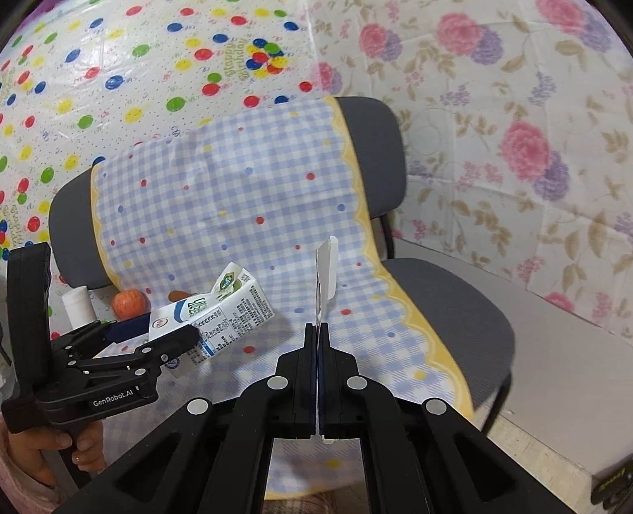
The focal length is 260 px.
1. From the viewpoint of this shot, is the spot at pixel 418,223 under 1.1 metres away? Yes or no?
yes
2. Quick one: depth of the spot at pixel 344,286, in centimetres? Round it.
44 centimetres
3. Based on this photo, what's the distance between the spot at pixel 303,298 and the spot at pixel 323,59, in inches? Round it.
31 inches
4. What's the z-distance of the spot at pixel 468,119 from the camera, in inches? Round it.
16 inches
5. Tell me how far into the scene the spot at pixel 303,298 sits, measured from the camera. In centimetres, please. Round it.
42 centimetres
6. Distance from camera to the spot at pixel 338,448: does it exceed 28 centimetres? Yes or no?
no
